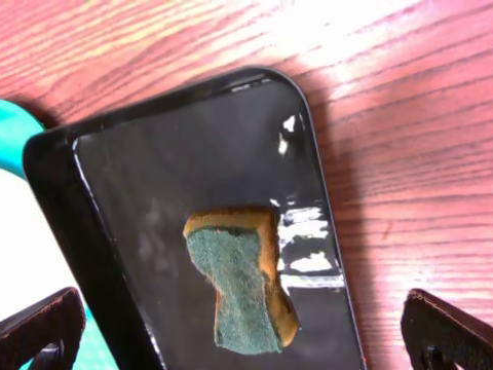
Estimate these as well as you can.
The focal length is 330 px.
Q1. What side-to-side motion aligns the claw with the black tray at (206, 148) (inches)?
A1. Left: 0.9 inches

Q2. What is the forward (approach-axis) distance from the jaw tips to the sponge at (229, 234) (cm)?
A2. 9.1 centimetres

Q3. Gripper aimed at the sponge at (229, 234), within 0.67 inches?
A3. No

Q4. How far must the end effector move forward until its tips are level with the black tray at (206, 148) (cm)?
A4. 12.8 centimetres

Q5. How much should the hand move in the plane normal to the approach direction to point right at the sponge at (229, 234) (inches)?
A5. Left: 0.3 inches, then down: 1.4 inches

